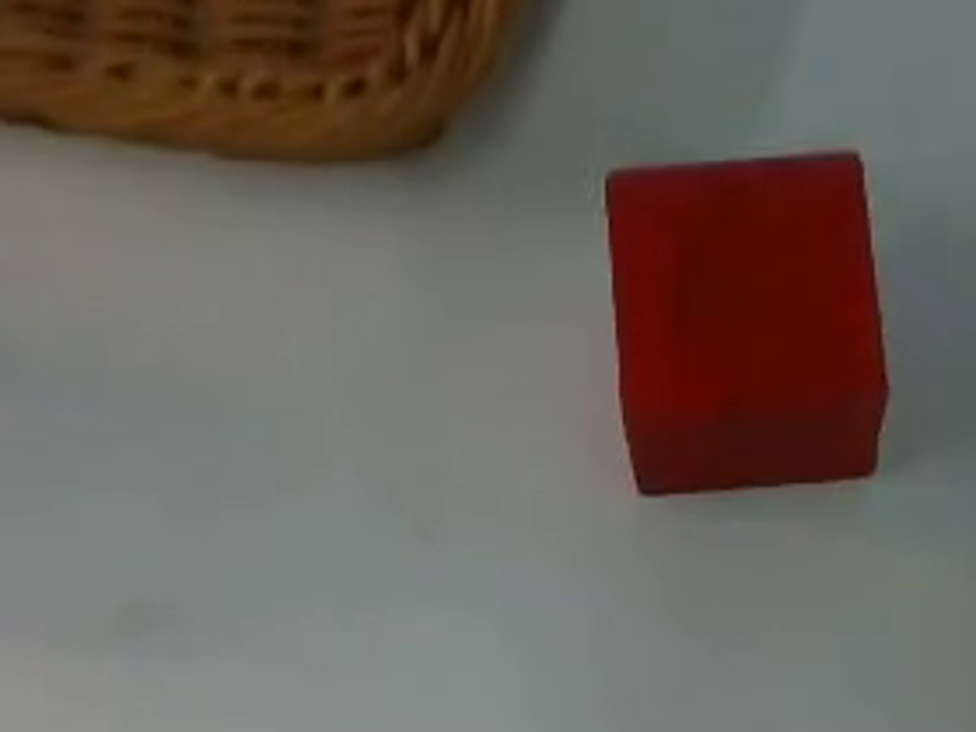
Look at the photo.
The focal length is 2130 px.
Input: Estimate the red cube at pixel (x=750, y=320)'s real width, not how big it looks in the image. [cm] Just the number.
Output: 5
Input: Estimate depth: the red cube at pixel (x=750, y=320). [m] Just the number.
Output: 0.39
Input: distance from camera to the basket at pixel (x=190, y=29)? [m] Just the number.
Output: 0.45
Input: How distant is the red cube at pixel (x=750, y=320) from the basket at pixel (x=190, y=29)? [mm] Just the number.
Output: 148
